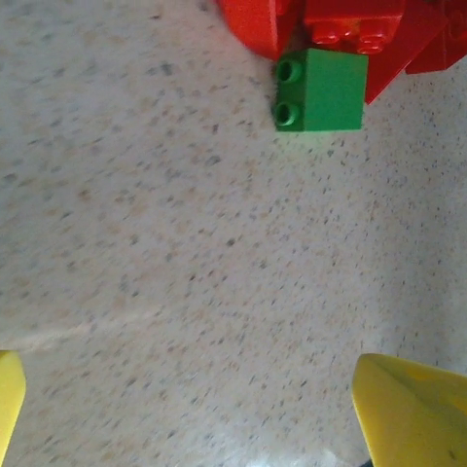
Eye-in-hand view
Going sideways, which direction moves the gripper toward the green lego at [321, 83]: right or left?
right
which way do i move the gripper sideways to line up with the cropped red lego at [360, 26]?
right
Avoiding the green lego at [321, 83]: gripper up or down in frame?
down
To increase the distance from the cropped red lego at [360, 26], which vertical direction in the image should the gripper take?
down
